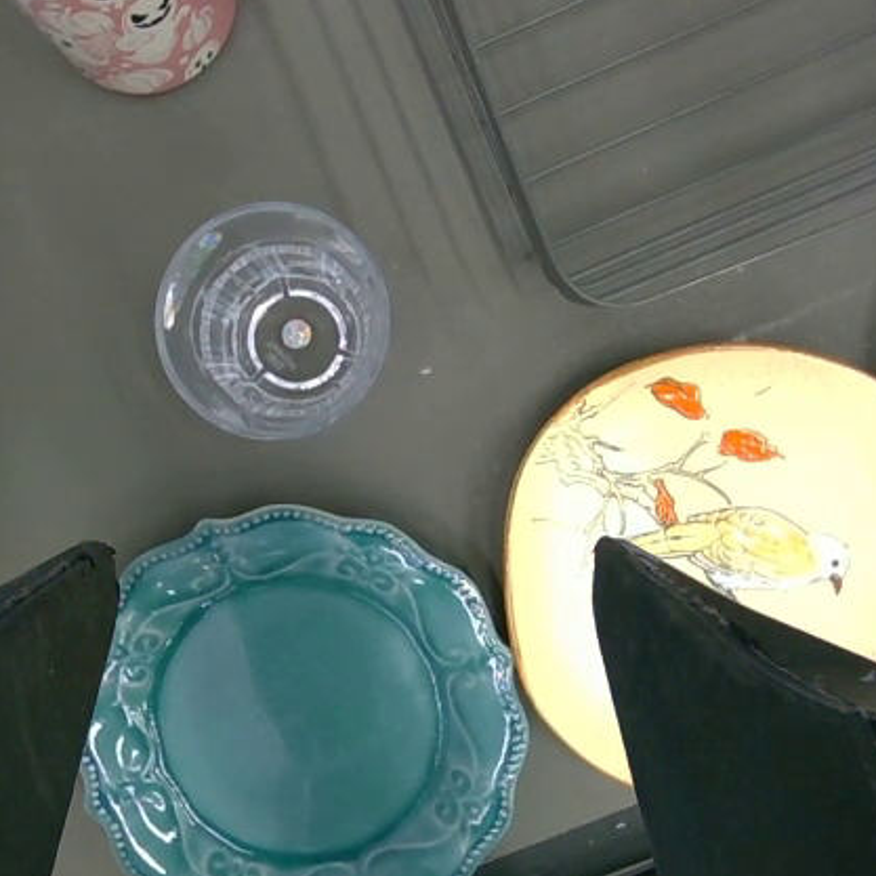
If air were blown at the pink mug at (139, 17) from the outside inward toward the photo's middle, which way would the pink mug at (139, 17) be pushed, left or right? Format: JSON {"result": "right"}
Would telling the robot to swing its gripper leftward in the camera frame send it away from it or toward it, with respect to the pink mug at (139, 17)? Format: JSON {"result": "toward it"}
